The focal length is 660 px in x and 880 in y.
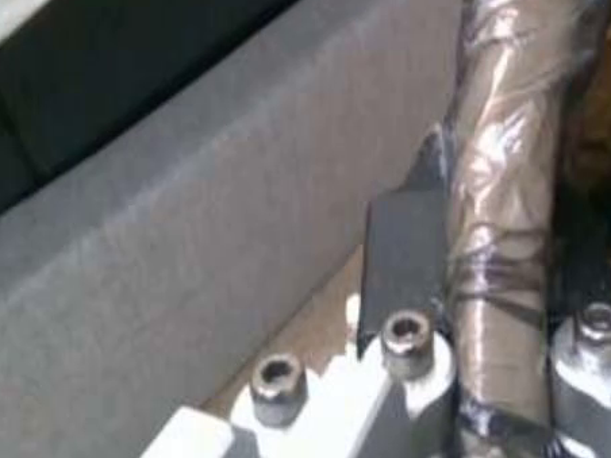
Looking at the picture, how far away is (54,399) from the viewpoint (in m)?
0.480

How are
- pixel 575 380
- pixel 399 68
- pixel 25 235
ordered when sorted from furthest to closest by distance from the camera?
pixel 399 68 → pixel 25 235 → pixel 575 380

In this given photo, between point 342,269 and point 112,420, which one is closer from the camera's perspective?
point 112,420

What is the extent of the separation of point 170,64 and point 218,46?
0.037 metres

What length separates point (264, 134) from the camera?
49.1cm

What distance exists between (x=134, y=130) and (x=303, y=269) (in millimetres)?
169

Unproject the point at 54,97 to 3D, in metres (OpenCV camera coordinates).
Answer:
(-0.155, -0.063, 0.439)

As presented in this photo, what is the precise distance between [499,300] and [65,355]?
418mm

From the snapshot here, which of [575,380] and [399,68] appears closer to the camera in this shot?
[575,380]

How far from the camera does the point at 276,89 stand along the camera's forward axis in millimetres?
491

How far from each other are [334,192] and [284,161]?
0.213 ft

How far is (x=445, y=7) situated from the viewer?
1.836ft

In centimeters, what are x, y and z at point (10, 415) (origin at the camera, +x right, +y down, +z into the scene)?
(-18.7, 8.9, 46.7)

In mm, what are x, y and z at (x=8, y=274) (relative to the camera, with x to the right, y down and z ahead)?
(-179, 20, 438)

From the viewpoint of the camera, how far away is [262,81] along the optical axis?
49.4cm

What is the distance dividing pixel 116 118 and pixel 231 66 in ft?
0.277

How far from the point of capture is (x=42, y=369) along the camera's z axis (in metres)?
0.465

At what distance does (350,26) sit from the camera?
51.6 cm

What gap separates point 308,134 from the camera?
51.9cm

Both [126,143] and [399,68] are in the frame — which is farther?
[399,68]

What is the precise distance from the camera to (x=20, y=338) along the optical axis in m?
0.446

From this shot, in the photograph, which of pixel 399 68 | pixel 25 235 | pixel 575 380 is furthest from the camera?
pixel 399 68

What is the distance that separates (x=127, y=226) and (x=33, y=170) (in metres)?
0.064
